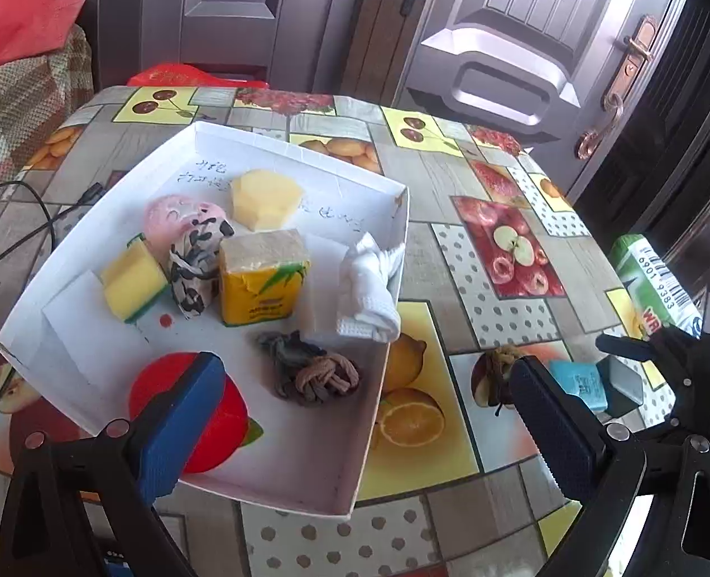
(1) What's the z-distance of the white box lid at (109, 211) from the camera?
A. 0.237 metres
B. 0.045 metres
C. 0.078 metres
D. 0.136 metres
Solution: A.
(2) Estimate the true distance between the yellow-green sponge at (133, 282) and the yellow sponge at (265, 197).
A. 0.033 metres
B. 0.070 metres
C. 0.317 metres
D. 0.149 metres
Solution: D.
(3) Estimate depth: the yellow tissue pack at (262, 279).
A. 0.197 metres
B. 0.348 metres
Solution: A.
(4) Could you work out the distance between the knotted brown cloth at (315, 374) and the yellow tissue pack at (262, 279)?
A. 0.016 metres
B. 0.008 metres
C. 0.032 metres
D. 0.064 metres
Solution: D.
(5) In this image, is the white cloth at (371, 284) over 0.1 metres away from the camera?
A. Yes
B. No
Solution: A.
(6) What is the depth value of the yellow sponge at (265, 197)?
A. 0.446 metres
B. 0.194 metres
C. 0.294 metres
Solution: C.
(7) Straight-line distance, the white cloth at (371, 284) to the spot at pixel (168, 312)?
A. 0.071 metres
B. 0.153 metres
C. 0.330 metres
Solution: B.
